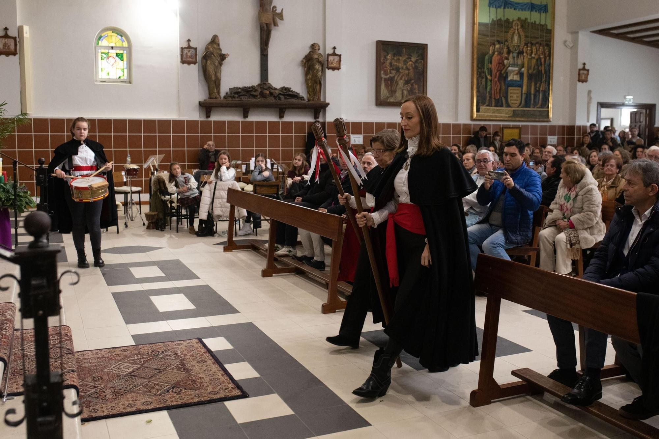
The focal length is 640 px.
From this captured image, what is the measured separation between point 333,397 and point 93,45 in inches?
445

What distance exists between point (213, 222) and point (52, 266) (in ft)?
26.8

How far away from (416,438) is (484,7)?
14980 millimetres

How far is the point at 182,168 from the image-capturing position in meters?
13.9

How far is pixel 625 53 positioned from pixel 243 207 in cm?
1518

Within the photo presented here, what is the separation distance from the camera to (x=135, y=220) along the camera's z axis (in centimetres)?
1155

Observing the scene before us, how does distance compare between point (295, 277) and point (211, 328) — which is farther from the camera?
point (295, 277)

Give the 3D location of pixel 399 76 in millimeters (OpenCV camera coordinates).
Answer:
(1693, -3457, 15469)

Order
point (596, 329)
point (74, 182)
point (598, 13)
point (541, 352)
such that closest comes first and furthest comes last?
point (596, 329) < point (541, 352) < point (74, 182) < point (598, 13)

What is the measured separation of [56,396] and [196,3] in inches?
506

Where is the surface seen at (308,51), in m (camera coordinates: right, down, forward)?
(-0.48, -3.81, 14.47)

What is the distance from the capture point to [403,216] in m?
3.78

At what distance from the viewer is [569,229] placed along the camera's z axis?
6.11 m

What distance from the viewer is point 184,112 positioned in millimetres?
13641

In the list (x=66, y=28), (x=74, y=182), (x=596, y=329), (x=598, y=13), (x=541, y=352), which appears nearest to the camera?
(x=596, y=329)

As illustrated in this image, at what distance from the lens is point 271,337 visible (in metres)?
4.82

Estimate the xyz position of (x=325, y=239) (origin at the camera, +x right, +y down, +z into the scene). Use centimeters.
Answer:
(-4, 23, 734)

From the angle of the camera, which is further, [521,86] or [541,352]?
[521,86]

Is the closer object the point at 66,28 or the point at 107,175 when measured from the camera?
the point at 107,175

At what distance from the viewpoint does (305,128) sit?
48.6 ft

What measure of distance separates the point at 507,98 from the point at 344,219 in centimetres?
1282

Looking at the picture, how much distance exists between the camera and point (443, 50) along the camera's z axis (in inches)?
626

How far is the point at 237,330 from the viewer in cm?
500
